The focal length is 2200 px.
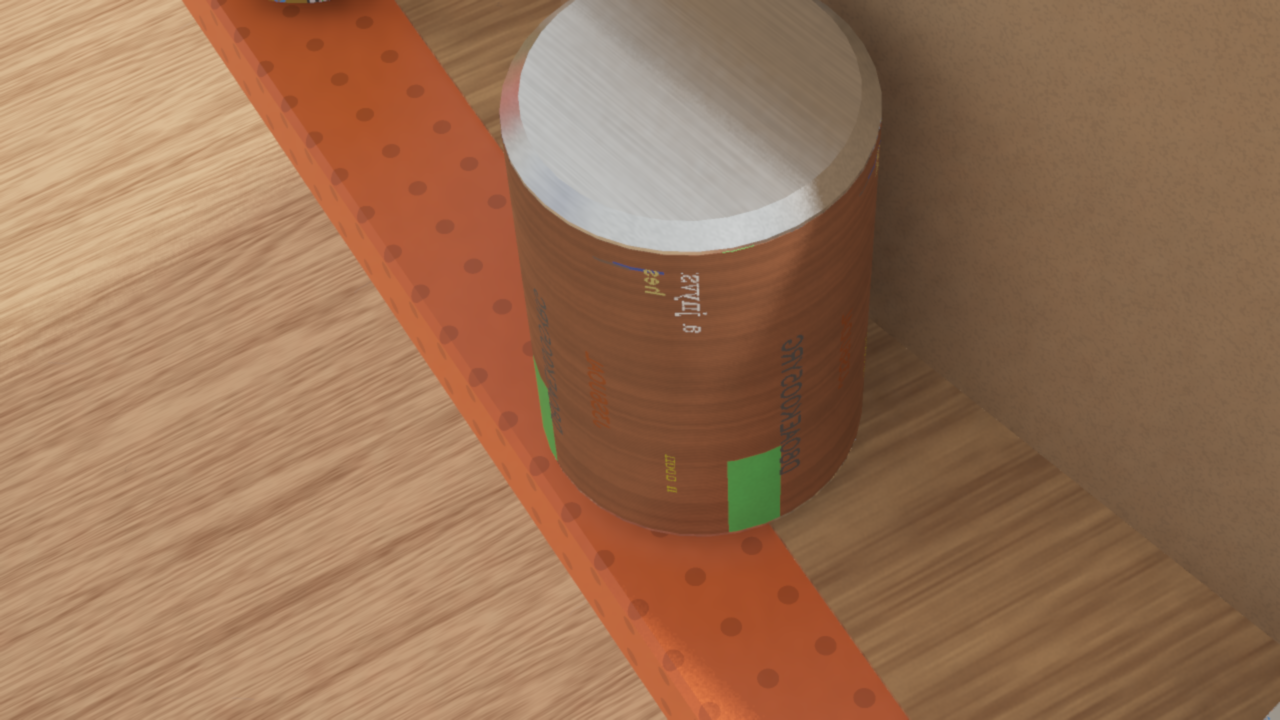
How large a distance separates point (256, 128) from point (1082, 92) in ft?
4.505

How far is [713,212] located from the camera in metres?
0.405

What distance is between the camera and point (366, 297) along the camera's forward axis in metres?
1.620

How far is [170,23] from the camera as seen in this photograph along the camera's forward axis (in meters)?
1.792

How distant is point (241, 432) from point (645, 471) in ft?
3.682

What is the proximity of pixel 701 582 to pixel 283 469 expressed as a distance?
1081 mm

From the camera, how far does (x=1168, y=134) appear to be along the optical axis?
39.7 cm

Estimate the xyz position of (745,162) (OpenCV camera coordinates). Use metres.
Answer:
(0.020, -0.037, 0.412)

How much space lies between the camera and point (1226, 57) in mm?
372

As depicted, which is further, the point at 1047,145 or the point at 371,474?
the point at 371,474

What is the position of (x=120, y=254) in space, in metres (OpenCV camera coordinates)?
(-0.390, -0.079, 1.654)

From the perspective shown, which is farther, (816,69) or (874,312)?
(874,312)

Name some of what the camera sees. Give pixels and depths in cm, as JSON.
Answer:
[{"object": "can", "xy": [695, 250], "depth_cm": 40.5}]

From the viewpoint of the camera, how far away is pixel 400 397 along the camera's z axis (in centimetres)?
156.7

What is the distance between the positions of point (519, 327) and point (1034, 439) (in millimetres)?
125

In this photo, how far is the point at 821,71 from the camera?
0.424 metres

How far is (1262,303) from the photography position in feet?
1.329

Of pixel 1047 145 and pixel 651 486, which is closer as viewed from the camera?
pixel 1047 145
